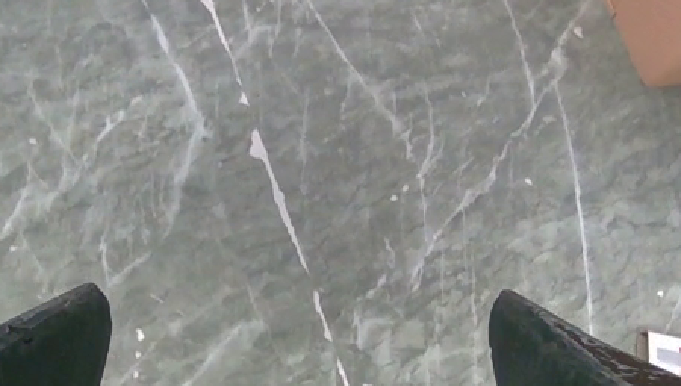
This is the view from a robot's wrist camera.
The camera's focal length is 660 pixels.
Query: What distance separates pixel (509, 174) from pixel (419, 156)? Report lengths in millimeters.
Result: ~61 mm.
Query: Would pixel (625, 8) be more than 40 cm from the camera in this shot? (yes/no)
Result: Yes.
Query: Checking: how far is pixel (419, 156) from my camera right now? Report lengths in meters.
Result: ~0.432 m.
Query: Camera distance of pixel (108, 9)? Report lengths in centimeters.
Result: ~44.5 cm.
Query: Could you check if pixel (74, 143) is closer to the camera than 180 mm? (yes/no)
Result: No.
